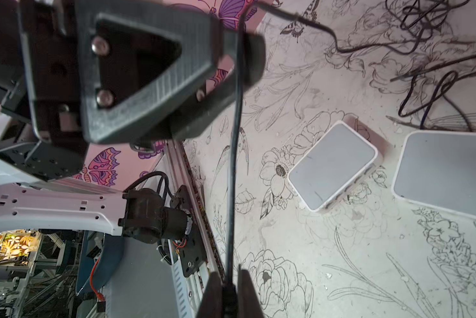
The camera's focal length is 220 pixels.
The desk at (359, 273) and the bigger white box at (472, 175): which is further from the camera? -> the desk
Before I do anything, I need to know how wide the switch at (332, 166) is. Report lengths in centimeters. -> 7.0 centimeters
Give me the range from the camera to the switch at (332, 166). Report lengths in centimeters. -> 27.6 centimeters
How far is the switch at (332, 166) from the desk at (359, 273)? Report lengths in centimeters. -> 11.7 centimeters
